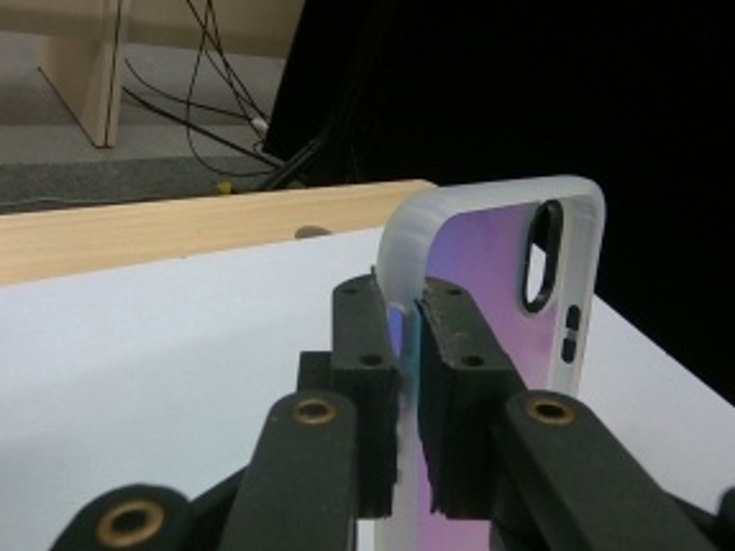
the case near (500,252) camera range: 17.5 cm
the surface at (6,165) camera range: 137.6 cm
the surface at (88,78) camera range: 150.7 cm
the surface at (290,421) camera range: 7.0 cm
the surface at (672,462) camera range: 44.8 cm
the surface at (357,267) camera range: 48.2 cm
